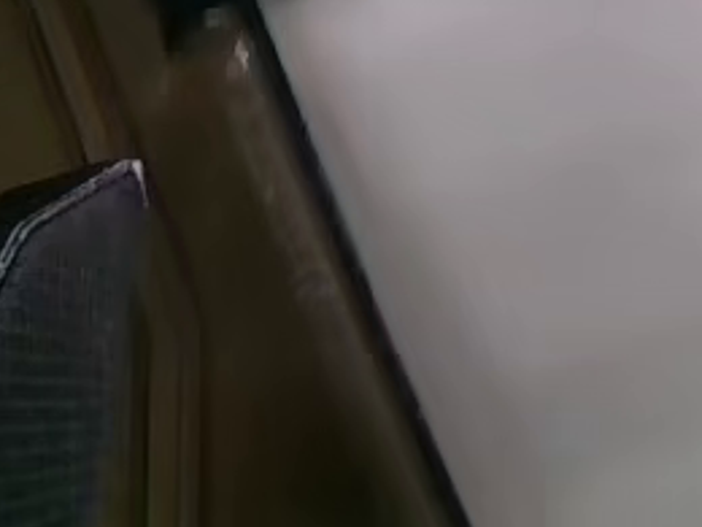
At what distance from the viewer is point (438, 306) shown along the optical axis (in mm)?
121

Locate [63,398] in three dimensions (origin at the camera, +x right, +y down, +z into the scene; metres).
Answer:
(-0.021, 0.010, 0.081)

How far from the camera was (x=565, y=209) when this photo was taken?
0.12m

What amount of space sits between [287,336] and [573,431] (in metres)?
0.03

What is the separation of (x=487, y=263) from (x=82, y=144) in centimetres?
4.9

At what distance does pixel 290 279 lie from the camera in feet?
0.39

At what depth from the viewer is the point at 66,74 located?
12.4 centimetres

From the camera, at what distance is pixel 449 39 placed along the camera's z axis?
0.13 metres

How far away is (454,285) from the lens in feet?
0.40

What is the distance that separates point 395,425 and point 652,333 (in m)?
0.03

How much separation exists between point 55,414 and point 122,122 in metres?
0.05

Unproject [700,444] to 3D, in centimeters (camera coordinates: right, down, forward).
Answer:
(3.8, 1.9, 11.8)

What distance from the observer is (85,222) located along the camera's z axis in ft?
0.28

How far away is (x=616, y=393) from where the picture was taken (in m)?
0.12

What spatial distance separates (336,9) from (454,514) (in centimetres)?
6.0

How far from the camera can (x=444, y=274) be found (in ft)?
0.40

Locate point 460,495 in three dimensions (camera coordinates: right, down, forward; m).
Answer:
(0.012, 0.024, 0.116)
